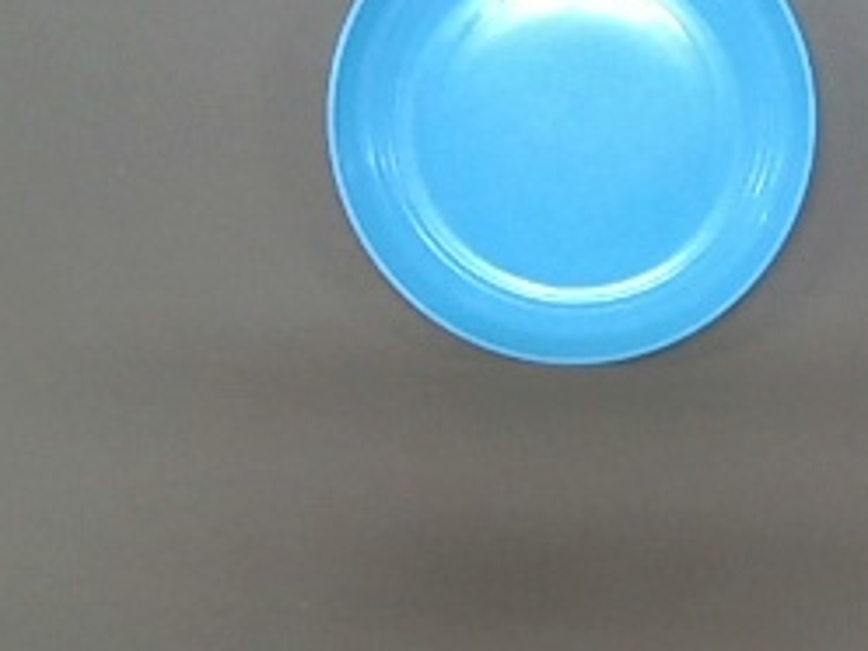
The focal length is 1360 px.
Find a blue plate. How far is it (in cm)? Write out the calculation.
Location: (572, 103)
Opposite edges: (330, 117), (813, 117)
Apparent size = 813 − 330 = 483 px
Actual size ≈ 19.6 cm
Depth = focal length × actual size / apparent size = 1360 × 19.6 / 483 = 55.2 cm
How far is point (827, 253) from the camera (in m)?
0.576
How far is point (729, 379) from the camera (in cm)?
58.8
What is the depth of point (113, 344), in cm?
59.7
